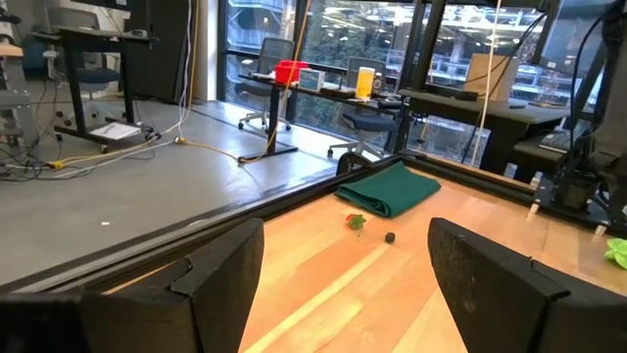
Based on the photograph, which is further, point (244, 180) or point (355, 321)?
point (244, 180)

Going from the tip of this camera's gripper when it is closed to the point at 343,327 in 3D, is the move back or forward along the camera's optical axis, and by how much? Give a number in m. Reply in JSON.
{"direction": "forward", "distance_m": 0.200}

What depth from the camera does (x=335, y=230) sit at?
473mm

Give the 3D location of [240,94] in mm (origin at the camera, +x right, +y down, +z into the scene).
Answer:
(-1068, -1192, 4456)

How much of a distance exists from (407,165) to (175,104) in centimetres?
405.7

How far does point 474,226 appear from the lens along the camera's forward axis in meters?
0.55

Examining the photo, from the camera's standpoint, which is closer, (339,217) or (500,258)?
(500,258)

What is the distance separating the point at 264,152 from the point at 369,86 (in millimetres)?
1313

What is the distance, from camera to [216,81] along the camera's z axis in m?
4.54

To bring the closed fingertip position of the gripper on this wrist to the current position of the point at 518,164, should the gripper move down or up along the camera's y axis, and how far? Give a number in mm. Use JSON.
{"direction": "up", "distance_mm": 65}

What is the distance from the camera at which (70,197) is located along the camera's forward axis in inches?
78.36

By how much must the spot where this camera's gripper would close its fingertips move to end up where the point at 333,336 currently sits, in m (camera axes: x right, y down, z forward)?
(0.006, 0.129, 0.188)

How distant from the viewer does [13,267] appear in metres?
1.41

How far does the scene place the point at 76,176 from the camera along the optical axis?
2273 mm

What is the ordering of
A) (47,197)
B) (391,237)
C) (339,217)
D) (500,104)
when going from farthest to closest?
1. (47,197)
2. (500,104)
3. (339,217)
4. (391,237)

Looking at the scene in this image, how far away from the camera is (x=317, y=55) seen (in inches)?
147.48

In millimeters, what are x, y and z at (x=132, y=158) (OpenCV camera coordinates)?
(-1564, -179, 2682)

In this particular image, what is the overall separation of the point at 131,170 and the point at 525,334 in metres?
2.85

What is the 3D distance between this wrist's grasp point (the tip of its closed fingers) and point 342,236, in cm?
35.9

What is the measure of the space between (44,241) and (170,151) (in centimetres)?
147.3

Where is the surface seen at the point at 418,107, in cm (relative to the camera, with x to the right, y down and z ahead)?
(37.2, -26.2, 115.1)

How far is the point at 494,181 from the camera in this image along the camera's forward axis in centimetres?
74.2

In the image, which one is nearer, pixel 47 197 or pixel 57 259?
pixel 57 259

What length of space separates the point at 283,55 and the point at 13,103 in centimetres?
233.8

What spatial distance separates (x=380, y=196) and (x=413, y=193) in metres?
0.09

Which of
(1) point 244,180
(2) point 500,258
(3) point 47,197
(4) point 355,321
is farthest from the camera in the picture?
(1) point 244,180

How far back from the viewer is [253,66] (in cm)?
425.6
